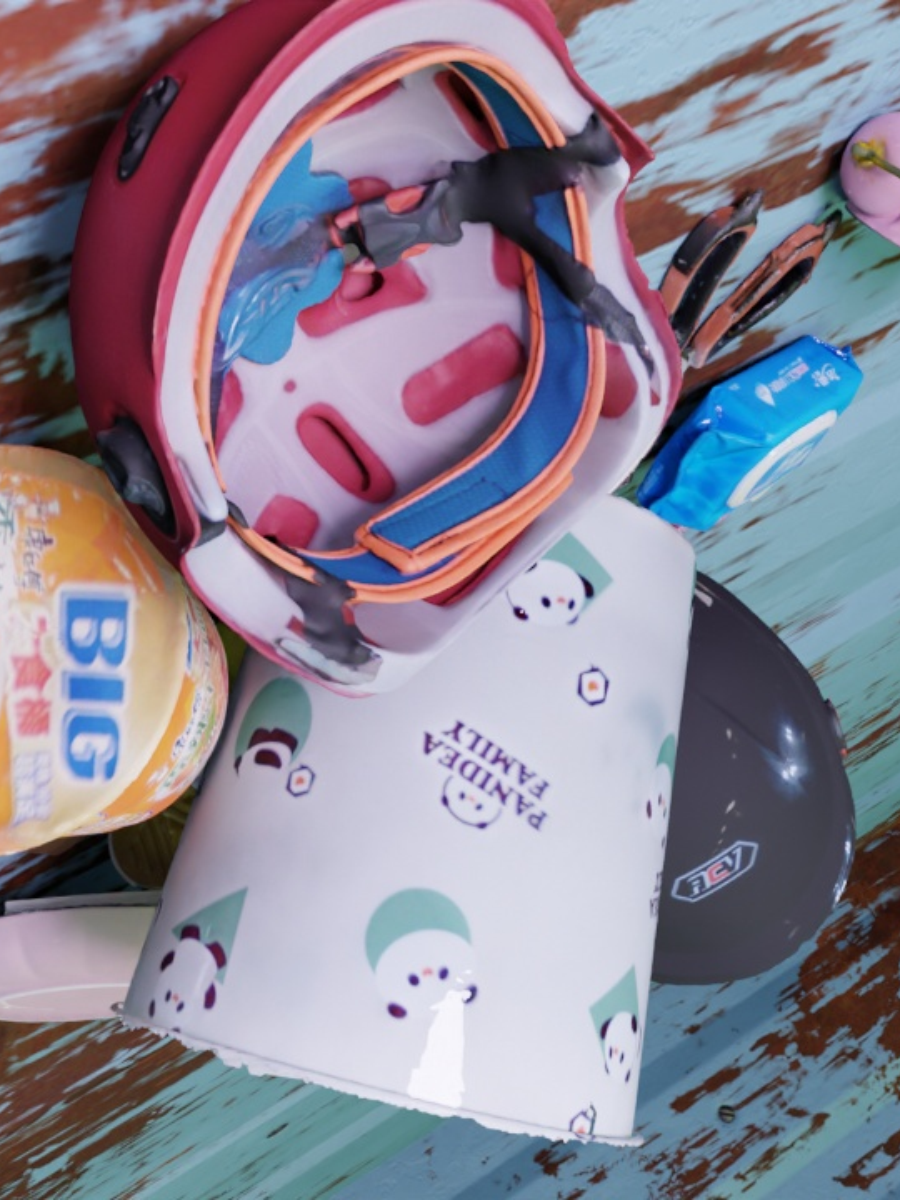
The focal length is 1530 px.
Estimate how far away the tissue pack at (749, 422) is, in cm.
92.0
